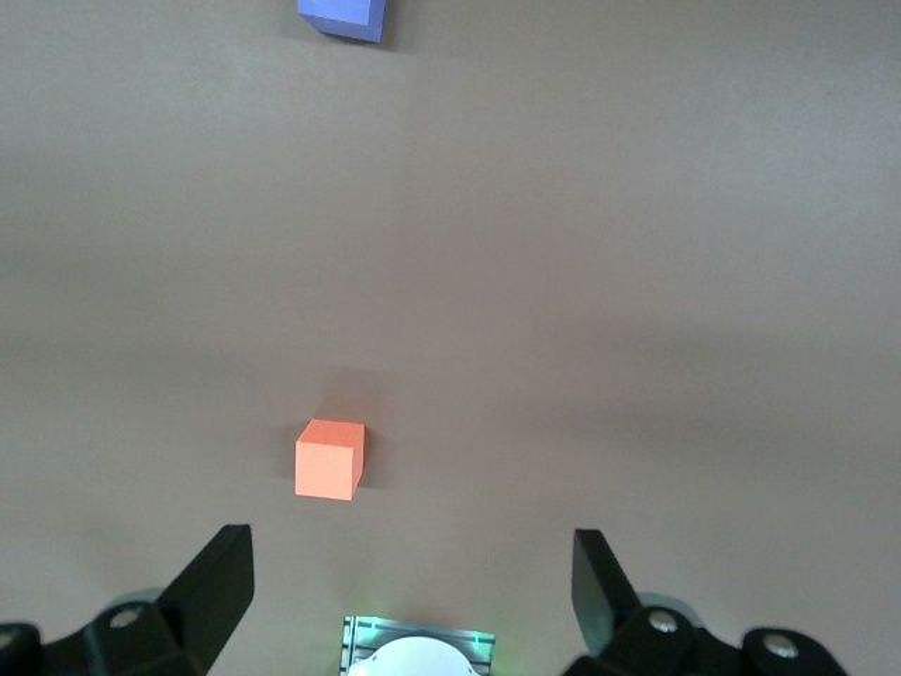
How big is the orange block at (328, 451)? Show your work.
Actual size: about 8.2 cm
Opposite edges: (326, 497), (331, 421)
Size in pixels = sqrt((331 - 326)^2 + (497 - 421)^2) = 76 px
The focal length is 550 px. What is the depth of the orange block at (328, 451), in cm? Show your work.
Distance = focal length * actual size / size in pixels = 550 * 8.2 / 76 = 59.3 cm
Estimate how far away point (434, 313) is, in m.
0.577
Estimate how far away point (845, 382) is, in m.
0.582
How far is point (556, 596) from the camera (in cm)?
67.5
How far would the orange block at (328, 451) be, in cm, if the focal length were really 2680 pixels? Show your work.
Distance = focal length * actual size / size in pixels = 2680 * 8.2 / 76 = 289.2 cm
